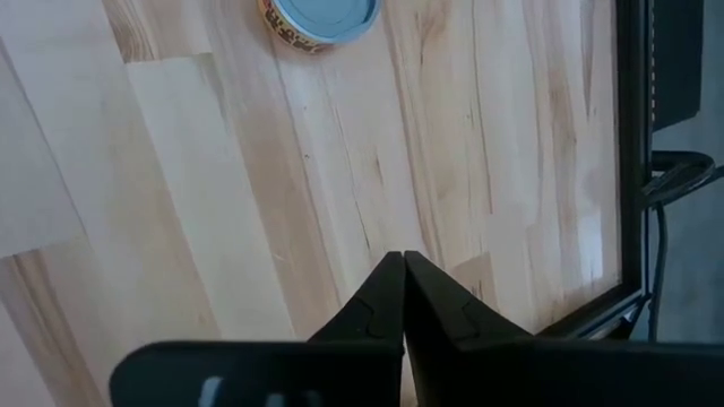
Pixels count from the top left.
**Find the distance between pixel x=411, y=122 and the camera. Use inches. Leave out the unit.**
11

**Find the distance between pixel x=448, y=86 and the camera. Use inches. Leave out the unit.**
11

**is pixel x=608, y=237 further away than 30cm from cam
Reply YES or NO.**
YES

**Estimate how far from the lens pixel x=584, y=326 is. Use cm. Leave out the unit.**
37

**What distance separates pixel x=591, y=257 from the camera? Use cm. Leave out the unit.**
39

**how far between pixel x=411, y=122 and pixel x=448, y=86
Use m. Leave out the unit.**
0.04

